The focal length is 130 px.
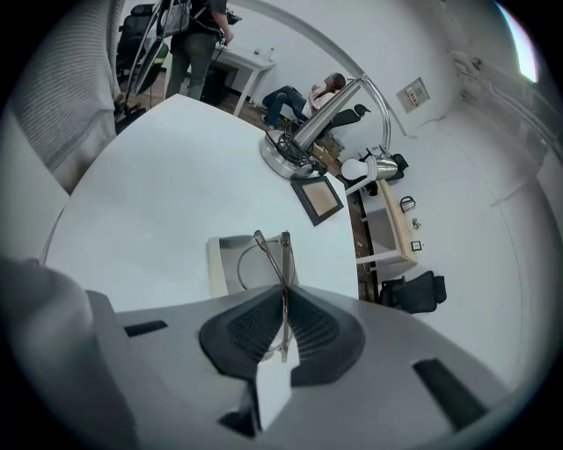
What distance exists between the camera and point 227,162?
0.224 metres

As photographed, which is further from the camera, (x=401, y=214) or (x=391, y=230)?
(x=391, y=230)

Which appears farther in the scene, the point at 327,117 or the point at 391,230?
the point at 391,230

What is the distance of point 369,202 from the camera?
7.665 feet

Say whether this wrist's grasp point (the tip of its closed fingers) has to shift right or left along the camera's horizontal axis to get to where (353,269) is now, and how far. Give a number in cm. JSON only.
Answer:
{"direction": "right", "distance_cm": 19.1}

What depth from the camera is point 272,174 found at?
278mm

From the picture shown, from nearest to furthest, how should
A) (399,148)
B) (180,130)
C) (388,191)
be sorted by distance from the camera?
(180,130)
(388,191)
(399,148)

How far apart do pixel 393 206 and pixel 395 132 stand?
1.916 m

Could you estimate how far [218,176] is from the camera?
0.203 metres

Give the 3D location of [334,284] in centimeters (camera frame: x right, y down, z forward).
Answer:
(10.9, 13.8, 26.3)

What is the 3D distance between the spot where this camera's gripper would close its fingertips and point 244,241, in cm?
9.6

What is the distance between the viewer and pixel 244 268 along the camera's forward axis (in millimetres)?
175

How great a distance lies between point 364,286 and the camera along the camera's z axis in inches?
63.98

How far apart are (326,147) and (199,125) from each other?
96.73 inches

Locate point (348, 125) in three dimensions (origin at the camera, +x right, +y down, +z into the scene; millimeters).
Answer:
(1138, -1725, 1916)

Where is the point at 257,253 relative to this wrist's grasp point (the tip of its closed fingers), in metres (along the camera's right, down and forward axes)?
(-0.035, -0.005, 0.086)

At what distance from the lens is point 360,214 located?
2367 millimetres

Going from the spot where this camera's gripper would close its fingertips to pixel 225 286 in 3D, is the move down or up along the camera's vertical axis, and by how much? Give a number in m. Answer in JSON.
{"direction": "down", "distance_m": 0.027}

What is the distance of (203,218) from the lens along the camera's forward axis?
0.167 m

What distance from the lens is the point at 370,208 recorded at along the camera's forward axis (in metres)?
2.298

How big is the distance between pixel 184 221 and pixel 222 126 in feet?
0.793

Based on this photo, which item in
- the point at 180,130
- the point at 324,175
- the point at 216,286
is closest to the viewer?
the point at 216,286

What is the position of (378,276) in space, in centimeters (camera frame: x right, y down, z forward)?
(148.0, 87.1, 174.5)

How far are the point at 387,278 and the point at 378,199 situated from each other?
55.74 inches

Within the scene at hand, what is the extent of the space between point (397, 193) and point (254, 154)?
8.301ft

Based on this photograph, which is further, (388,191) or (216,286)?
(388,191)

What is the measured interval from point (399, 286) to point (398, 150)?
2386 millimetres
